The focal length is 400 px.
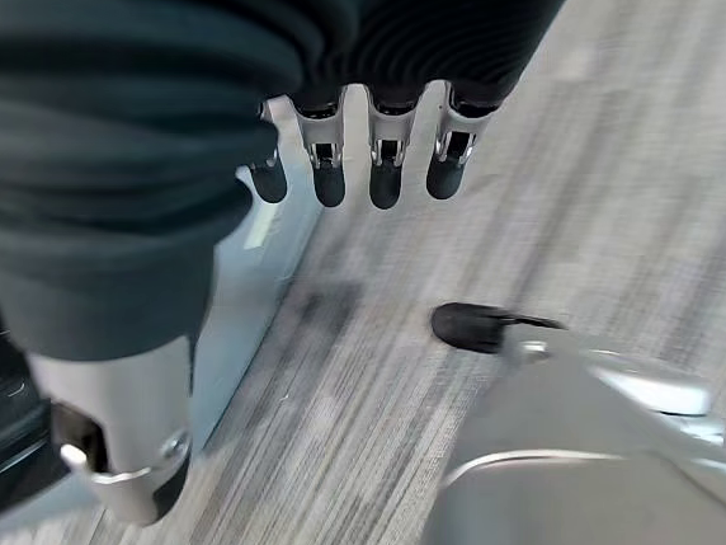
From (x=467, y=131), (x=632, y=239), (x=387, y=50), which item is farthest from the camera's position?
(x=632, y=239)

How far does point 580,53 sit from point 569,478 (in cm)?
62.7

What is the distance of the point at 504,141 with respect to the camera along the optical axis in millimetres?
601

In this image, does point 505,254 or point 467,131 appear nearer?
point 467,131

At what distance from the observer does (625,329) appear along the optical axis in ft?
1.74

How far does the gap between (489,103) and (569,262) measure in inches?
19.99

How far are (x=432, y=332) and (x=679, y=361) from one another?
12.20 inches

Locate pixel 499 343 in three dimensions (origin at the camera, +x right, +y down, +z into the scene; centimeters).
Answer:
(18.8, 9.9, 55.2)

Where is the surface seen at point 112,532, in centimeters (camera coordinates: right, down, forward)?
(-46.5, 48.3, 71.0)

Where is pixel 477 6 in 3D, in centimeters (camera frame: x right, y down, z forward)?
(1.9, -4.4, 6.9)

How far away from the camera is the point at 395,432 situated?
579mm

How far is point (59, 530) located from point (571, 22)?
126.9 centimetres

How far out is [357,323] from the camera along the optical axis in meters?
0.62

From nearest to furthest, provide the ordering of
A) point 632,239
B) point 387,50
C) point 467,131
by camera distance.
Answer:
point 387,50 → point 467,131 → point 632,239

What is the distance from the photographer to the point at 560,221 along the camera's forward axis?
56.5cm

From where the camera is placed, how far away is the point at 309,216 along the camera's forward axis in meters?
0.57

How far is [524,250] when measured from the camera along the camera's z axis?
1.869 ft

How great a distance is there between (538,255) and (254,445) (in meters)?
0.53

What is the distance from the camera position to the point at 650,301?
1.730 ft

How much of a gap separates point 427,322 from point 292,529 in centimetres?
38.6

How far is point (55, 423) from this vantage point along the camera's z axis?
0.06m

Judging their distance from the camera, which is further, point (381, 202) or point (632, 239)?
point (632, 239)

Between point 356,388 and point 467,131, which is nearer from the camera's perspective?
point 467,131
